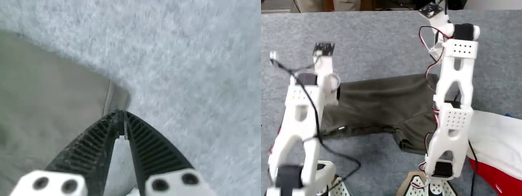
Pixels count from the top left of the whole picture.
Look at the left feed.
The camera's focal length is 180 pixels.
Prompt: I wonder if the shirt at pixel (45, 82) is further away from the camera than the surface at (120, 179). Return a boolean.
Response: false

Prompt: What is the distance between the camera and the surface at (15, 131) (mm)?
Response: ~217mm

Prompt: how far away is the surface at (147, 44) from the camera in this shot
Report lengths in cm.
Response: ~21.3cm

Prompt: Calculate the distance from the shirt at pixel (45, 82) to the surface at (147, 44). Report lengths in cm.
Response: ~12.3cm

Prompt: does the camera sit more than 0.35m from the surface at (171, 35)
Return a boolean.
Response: false

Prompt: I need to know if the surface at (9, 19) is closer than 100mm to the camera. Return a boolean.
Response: false

